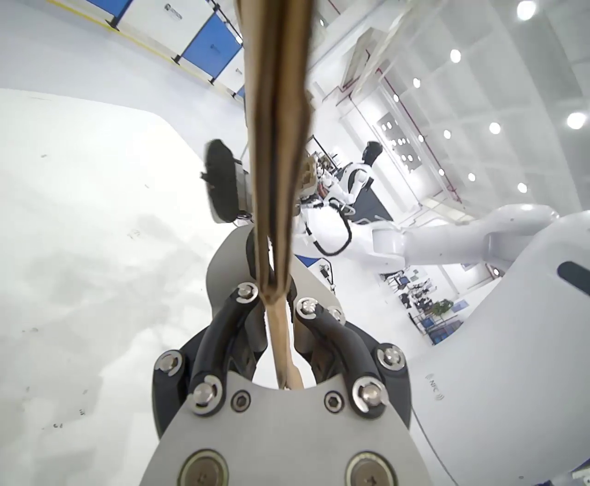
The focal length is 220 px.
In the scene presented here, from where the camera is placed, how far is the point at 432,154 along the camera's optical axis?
6523 mm

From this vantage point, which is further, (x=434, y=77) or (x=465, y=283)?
(x=465, y=283)

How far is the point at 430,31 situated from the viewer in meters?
4.09

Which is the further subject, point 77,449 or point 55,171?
point 55,171

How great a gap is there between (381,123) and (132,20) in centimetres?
629.8

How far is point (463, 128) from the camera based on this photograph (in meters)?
5.05

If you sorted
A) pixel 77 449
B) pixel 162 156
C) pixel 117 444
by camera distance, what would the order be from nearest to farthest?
pixel 77 449 → pixel 117 444 → pixel 162 156

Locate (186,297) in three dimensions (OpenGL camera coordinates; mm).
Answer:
(-166, -80, -359)

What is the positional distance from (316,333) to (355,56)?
837.5 centimetres

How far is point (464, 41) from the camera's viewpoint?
3653mm

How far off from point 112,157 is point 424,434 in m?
0.68

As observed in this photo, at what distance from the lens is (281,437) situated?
0.169 ft

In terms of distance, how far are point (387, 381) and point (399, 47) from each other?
7574 mm

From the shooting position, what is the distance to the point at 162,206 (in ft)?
1.43

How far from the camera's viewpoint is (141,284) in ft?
1.02

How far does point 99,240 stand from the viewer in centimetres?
29.9

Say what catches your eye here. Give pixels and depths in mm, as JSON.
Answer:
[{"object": "white table", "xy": [69, 183], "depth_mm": 306}]

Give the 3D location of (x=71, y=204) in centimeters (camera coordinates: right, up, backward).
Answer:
(-30.5, 6.3, -29.3)
